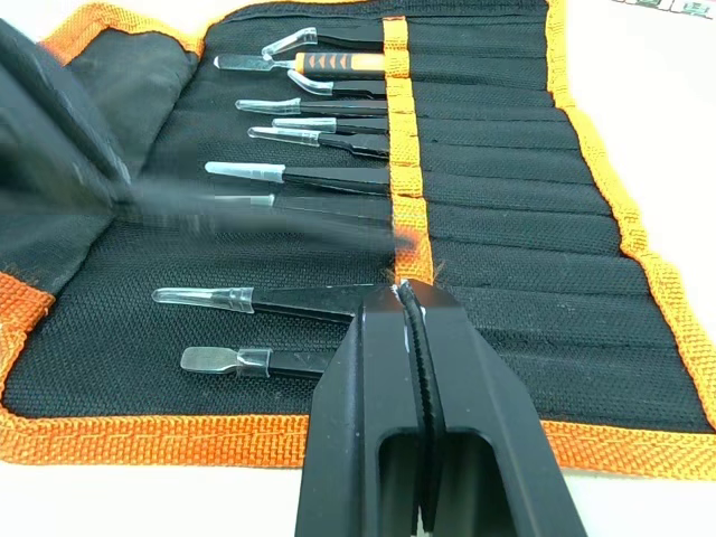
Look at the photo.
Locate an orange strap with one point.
<399, 167>
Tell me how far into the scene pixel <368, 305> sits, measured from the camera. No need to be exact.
0.08 meters
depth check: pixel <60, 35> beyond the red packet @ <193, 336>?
I can't tell, because I don't see any red packet.
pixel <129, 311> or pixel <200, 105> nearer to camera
pixel <129, 311>
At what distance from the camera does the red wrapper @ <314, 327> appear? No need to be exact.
I can't answer that: there isn't a red wrapper in the photo.
